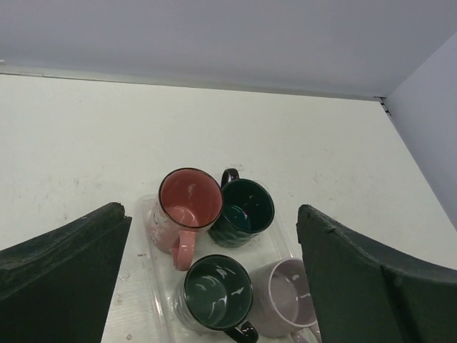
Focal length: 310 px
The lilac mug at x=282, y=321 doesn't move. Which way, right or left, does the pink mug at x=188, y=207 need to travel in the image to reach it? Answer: right
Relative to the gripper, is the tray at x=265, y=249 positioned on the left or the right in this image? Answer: right
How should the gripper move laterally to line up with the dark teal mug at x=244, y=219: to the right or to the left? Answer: right
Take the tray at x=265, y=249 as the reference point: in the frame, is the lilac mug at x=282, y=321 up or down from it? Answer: down
